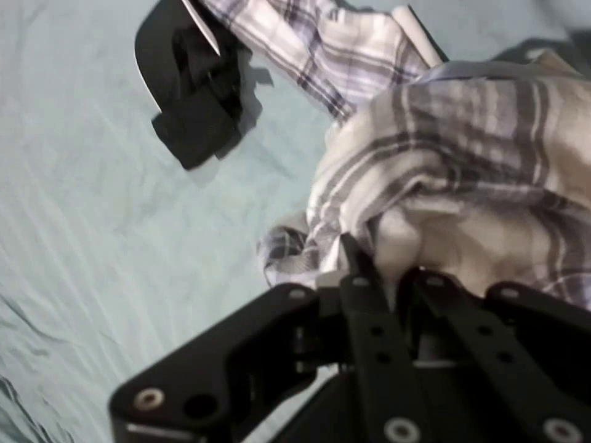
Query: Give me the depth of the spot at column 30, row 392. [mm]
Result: 1087 mm
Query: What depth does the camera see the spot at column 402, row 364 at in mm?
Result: 88 mm
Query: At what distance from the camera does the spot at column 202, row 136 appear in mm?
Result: 498 mm
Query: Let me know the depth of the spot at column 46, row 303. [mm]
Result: 909 mm
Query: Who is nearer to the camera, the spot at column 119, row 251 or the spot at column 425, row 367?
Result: the spot at column 425, row 367
